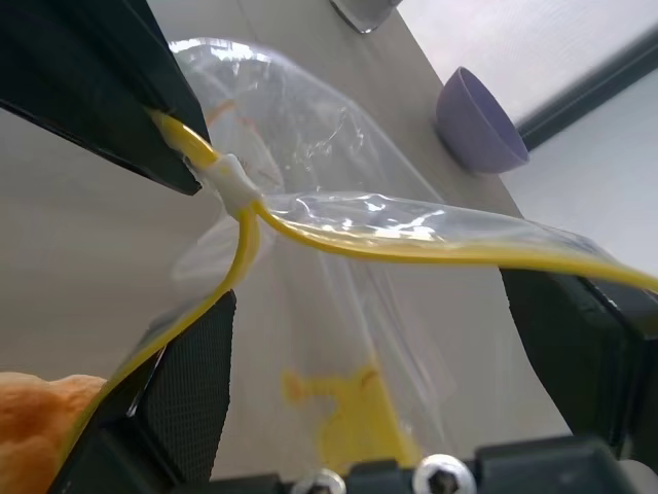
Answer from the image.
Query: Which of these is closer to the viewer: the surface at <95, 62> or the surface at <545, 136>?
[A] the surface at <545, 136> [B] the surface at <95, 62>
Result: B
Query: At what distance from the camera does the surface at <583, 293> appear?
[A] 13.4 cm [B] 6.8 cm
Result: B
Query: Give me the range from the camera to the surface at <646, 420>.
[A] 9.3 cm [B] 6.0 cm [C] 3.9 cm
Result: B
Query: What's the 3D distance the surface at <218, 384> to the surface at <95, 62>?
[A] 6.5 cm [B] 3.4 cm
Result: A
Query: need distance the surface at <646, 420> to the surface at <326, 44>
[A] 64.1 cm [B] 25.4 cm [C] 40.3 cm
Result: C
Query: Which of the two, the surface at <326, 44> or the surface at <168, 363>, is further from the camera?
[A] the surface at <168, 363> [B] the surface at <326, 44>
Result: B
